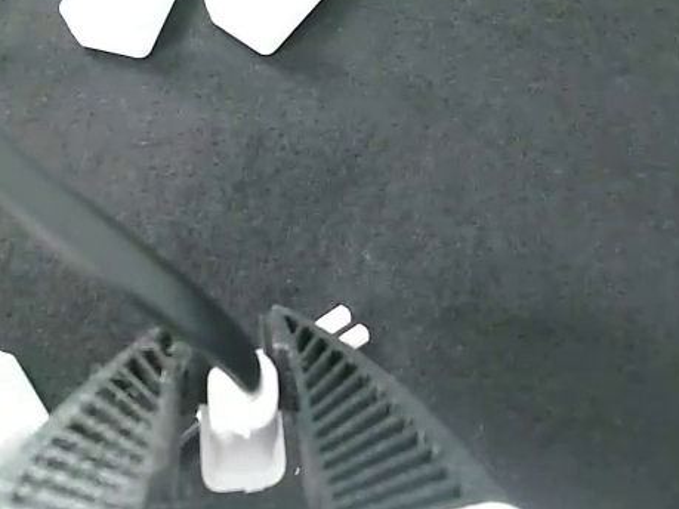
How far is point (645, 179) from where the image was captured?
204mm

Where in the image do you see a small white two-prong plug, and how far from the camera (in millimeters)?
[237, 438], 113 millimeters

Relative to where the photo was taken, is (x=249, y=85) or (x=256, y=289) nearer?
(x=256, y=289)

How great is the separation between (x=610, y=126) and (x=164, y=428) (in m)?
0.169

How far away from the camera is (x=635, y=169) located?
0.675ft

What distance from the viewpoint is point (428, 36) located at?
0.738 feet

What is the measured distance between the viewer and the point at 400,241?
0.670ft

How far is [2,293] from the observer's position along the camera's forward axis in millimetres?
209

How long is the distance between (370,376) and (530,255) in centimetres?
10.7

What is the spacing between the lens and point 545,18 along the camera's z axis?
223 mm

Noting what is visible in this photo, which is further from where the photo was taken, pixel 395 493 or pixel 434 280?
pixel 434 280

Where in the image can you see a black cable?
[15,184]

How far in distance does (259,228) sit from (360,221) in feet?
0.103

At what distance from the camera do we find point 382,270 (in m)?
0.202

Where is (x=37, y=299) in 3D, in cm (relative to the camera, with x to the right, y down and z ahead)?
(-9.6, 1.4, 20.8)

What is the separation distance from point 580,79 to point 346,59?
0.074 metres

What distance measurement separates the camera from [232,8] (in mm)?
218

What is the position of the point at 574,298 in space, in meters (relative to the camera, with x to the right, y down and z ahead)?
(0.066, 0.012, 0.196)

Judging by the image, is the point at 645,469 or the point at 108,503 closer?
the point at 108,503
